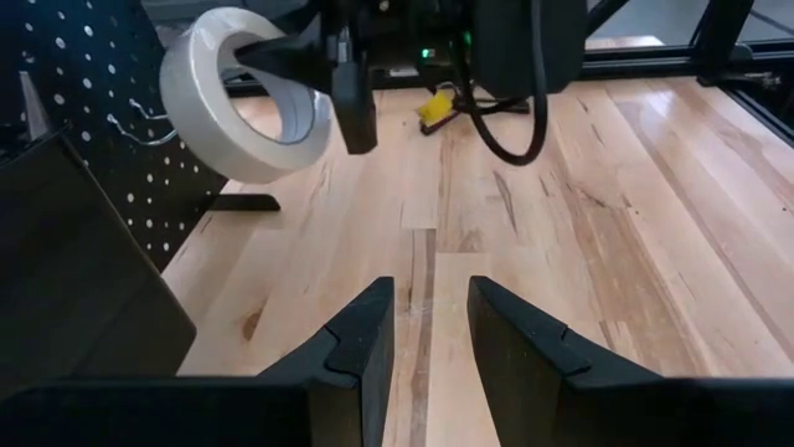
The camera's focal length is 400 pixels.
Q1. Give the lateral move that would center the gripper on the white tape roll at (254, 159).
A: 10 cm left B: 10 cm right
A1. A

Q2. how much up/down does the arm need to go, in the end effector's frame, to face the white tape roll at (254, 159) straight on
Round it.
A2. 1 cm up

